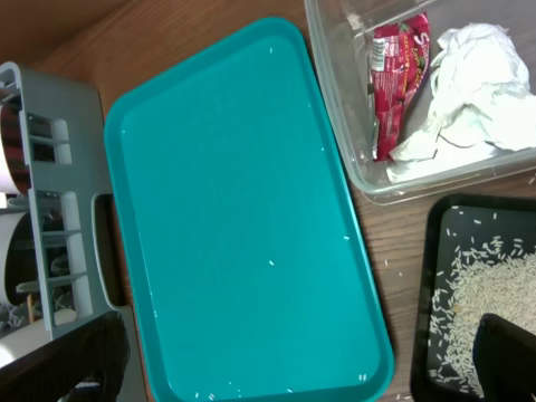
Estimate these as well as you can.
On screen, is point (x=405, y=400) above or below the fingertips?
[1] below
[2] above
1
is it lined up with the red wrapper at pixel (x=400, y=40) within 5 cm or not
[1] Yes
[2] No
2
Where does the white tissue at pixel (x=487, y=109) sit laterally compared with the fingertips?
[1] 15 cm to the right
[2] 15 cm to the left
1
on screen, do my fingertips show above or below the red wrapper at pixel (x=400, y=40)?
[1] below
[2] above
1
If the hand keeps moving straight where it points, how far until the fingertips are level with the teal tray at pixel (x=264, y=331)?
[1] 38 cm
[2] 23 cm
2
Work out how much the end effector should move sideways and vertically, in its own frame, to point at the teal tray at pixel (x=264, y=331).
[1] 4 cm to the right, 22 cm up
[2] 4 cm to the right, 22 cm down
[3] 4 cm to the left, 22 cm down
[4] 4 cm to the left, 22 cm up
3
